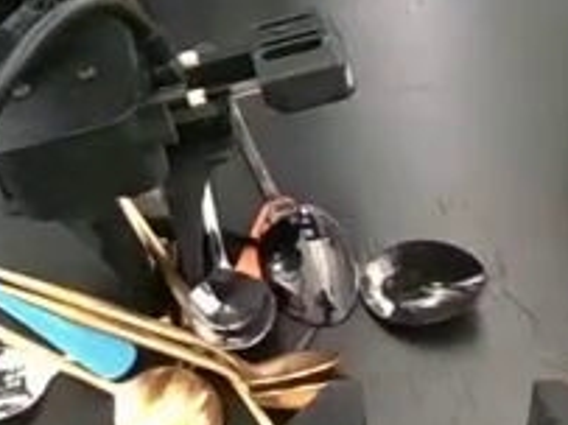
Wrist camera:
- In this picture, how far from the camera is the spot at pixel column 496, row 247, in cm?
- Roughly 39.6 centimetres from the viewpoint.
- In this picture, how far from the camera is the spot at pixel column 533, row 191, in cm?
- Roughly 41.0 centimetres from the viewpoint.
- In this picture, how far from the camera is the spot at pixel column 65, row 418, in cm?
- Roughly 38.1 centimetres from the viewpoint.
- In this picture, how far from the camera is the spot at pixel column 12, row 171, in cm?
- Roughly 30.8 centimetres from the viewpoint.
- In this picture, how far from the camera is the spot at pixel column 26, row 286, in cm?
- Roughly 41.2 centimetres from the viewpoint.
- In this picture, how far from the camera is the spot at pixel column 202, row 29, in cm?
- Roughly 50.5 centimetres from the viewpoint.
